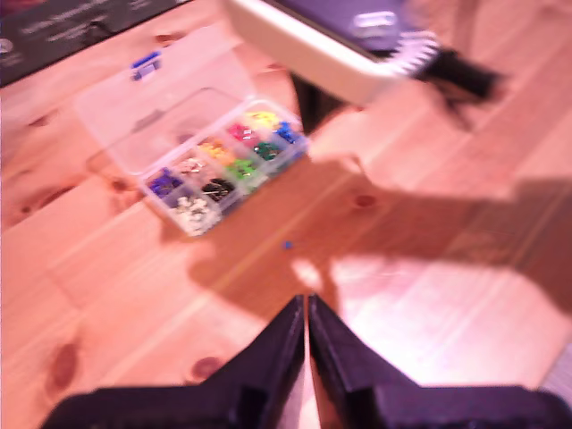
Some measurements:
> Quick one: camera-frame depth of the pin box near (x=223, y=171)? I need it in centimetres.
30.4
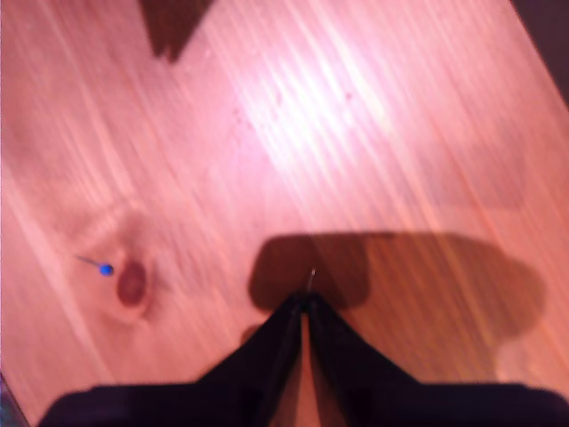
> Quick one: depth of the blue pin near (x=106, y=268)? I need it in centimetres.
14.2
